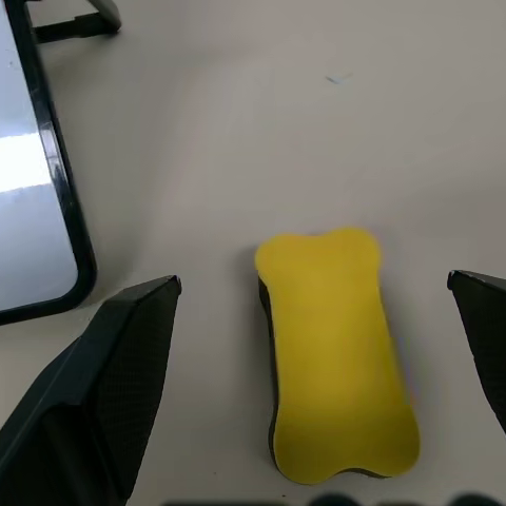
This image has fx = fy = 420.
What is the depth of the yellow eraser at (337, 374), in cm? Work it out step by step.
Real size ≈ 6.2 cm
Endpoints: (323, 235), (347, 469)
Size in the image = √((347 - 323)² + (469 - 235)²) = 235 px
Distance = focal length × real size / size in the image = 420 × 6.2 / 235 = 11.1 cm
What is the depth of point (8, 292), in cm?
10.8
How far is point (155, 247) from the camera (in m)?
0.132
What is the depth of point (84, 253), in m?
0.111
